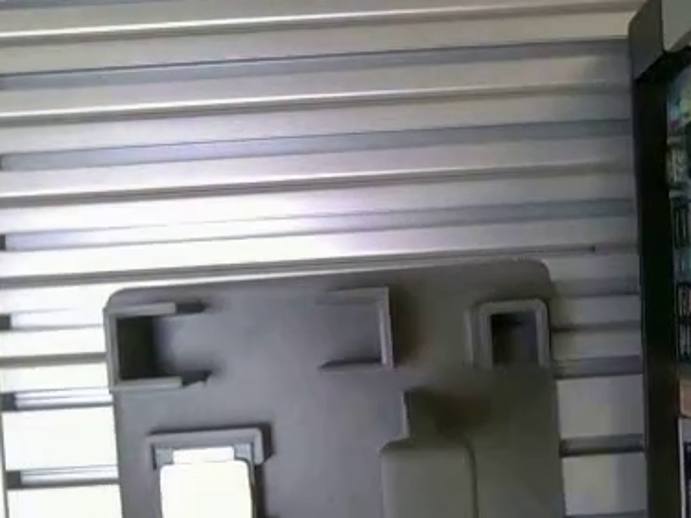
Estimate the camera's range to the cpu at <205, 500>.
33.4 centimetres from the camera.
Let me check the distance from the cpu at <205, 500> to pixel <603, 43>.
Approximately 29.1 centimetres.
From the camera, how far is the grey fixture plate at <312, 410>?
34.8 centimetres, roughly.
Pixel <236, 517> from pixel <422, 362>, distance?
It comes to 11.4 centimetres.
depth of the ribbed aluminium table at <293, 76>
36.8 centimetres or so.
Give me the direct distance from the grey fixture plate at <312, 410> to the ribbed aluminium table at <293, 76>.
Approximately 16.4 centimetres.
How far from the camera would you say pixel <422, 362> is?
Roughly 34.8 centimetres from the viewpoint.
